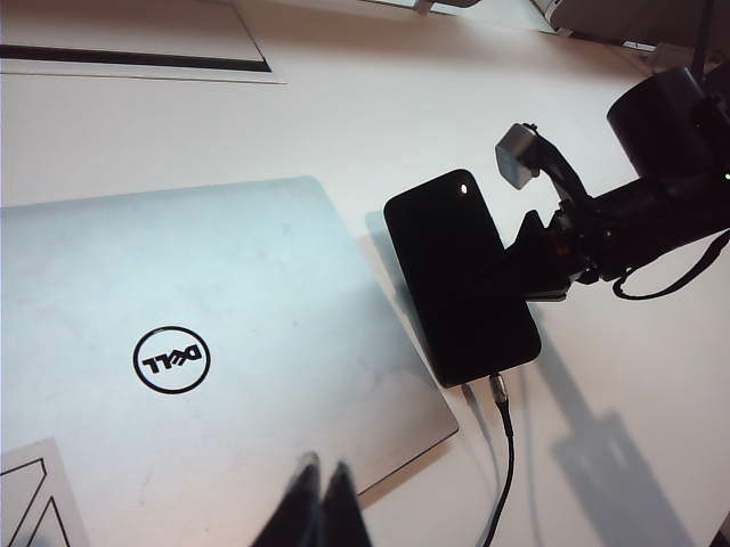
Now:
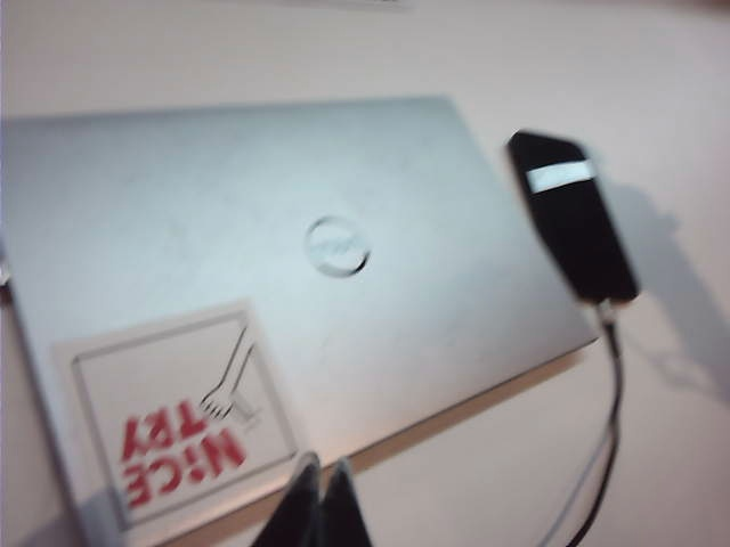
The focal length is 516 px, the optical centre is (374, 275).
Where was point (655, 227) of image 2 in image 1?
hidden
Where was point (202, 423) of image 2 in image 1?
out of view
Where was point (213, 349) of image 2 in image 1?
[1, 507]
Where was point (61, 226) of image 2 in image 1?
out of view
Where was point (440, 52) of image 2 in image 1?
[309, 128]
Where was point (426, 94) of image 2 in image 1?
[291, 173]
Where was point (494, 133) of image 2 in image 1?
[366, 209]
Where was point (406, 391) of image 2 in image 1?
[244, 525]
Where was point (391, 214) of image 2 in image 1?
[240, 314]
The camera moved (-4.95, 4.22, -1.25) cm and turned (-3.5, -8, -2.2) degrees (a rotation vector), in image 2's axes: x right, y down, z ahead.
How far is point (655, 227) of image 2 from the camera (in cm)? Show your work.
In image 1: hidden, so can't triangulate
Depth ≈ 48.8 cm
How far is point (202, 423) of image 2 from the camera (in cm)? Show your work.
In image 1: out of view, so can't triangulate
Depth ≈ 23.6 cm
